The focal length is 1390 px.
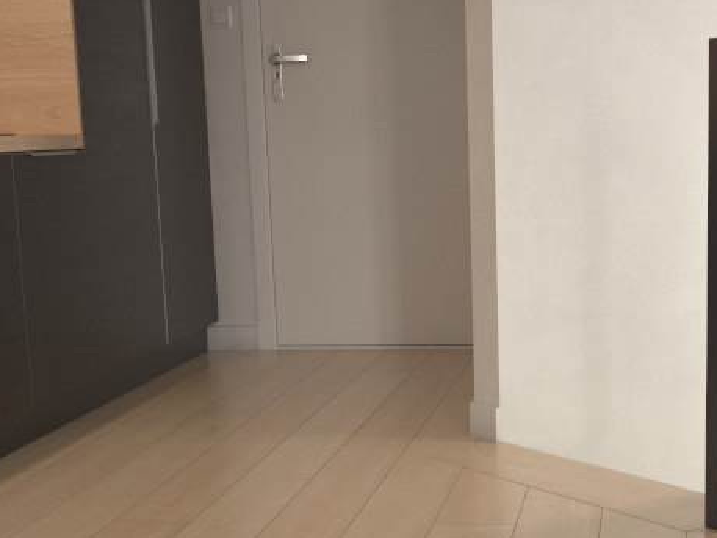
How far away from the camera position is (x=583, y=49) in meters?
3.79

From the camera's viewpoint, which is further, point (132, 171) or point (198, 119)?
point (198, 119)

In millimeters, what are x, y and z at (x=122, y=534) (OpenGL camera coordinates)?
(-506, -572, -2994)

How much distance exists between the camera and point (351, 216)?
5371 mm

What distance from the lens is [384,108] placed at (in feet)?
17.4

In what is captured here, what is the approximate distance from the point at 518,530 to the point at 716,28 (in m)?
1.86

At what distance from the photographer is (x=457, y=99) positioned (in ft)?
17.2

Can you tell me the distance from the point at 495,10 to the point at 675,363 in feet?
3.94

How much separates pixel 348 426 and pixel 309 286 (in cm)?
149

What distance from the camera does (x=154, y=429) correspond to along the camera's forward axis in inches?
160

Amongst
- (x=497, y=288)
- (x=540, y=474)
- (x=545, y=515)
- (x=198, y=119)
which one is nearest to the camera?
(x=545, y=515)

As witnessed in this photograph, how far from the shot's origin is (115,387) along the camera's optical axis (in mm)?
4580

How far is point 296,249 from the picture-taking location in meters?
5.43

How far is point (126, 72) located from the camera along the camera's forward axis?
15.2ft

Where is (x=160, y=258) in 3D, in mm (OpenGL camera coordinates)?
(-681, 31, -4891)

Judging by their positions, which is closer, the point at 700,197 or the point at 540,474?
the point at 540,474

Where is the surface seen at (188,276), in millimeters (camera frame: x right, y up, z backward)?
(-620, -30, -5174)

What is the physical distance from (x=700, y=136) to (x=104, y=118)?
1827 mm

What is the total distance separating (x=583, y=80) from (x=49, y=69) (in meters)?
1.59

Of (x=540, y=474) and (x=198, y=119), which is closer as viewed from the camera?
(x=540, y=474)

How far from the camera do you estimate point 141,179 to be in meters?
4.74

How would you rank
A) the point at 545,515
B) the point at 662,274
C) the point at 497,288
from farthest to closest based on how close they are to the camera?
the point at 662,274
the point at 497,288
the point at 545,515

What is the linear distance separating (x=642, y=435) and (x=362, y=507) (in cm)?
122
